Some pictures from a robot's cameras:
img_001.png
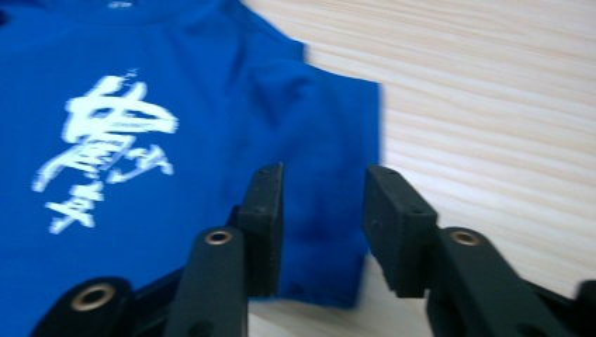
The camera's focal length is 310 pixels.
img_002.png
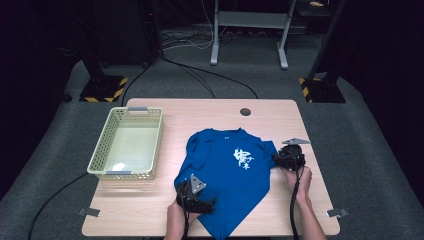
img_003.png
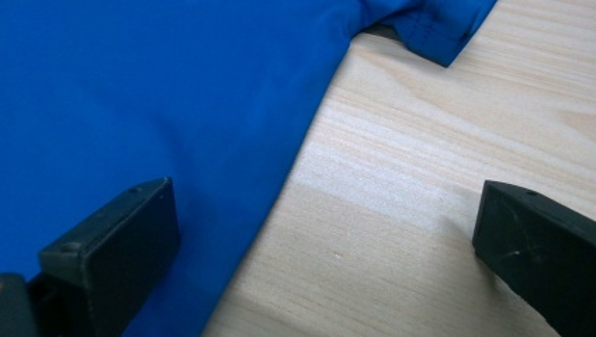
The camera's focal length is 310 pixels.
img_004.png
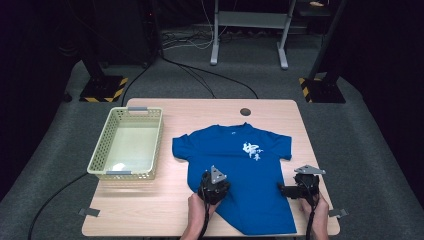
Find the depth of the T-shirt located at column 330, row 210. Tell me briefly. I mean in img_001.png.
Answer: 13.7 centimetres from the camera.
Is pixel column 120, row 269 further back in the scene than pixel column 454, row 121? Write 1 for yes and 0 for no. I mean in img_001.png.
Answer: 0
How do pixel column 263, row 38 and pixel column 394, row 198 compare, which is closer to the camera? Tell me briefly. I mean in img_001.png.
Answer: Should be pixel column 394, row 198.
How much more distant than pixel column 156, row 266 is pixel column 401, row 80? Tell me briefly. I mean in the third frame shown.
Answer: Roughly 5.8 centimetres farther from the camera.
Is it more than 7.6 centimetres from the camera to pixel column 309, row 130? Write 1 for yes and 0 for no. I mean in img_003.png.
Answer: 1
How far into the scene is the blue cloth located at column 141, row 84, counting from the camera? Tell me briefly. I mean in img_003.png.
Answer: The camera is 12.7 centimetres from the blue cloth located at column 141, row 84.
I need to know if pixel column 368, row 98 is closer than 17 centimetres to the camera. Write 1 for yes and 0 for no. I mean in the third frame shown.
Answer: 1
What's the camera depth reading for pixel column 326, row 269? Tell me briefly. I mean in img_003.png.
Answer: 9.4 centimetres.
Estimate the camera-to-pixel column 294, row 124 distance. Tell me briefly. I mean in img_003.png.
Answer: Estimated at 11.7 centimetres.
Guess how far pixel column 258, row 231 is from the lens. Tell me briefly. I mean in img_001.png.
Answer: Somewhere near 7.2 centimetres.
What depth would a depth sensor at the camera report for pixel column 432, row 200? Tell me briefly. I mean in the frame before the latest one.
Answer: The camera is 10.5 centimetres from pixel column 432, row 200.
